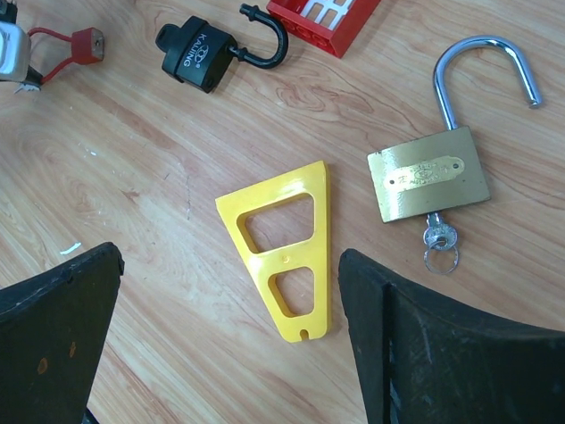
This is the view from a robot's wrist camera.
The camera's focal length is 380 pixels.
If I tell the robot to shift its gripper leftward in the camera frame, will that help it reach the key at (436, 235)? No
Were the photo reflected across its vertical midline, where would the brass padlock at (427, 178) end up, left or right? Left
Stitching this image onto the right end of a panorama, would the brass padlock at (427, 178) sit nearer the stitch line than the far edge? No
